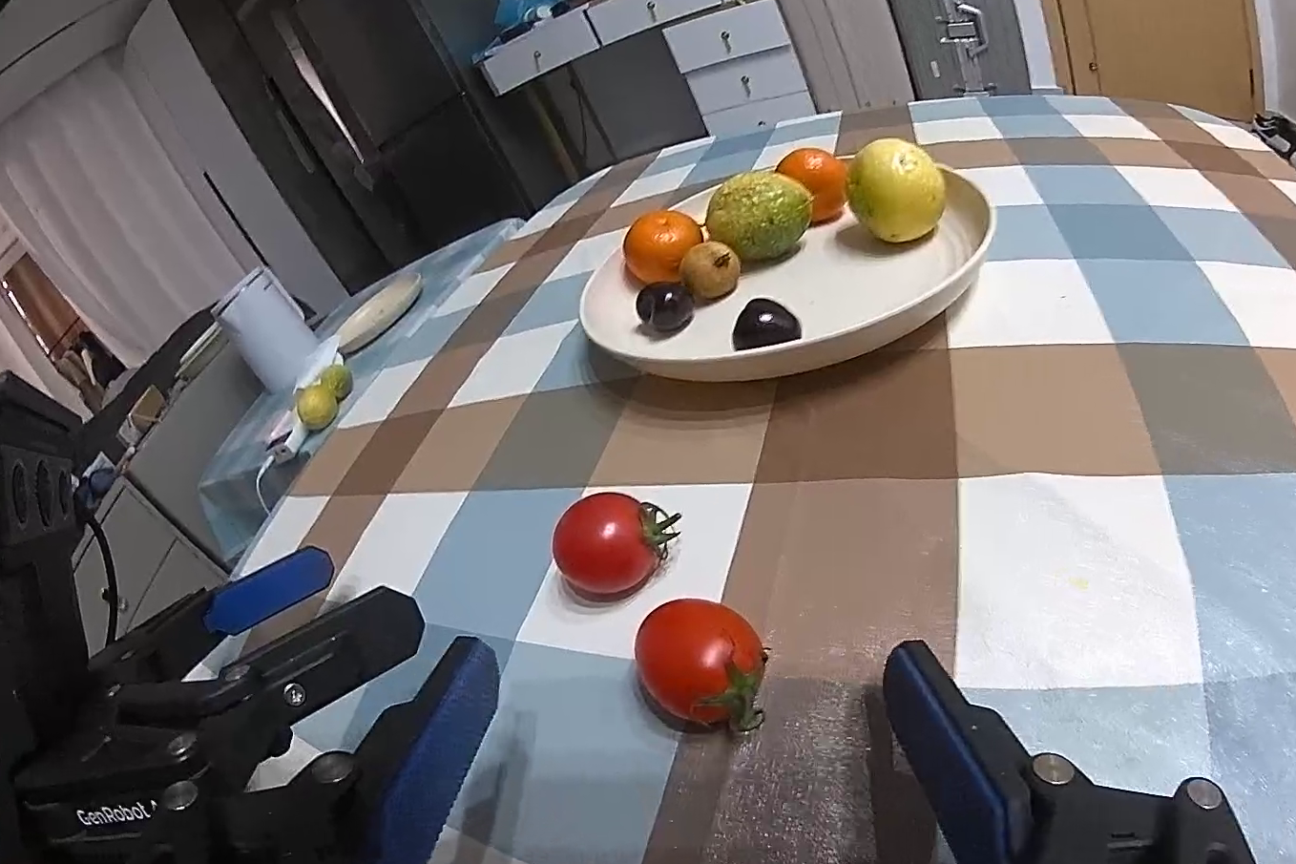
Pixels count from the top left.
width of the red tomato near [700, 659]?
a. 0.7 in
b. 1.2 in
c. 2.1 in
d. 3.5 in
b. 1.2 in
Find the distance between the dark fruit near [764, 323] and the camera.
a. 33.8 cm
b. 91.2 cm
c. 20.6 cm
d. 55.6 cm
c. 20.6 cm
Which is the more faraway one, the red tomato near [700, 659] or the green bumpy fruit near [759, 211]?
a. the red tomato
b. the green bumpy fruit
b. the green bumpy fruit
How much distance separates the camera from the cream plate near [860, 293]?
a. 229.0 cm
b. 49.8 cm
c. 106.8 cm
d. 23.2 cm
d. 23.2 cm
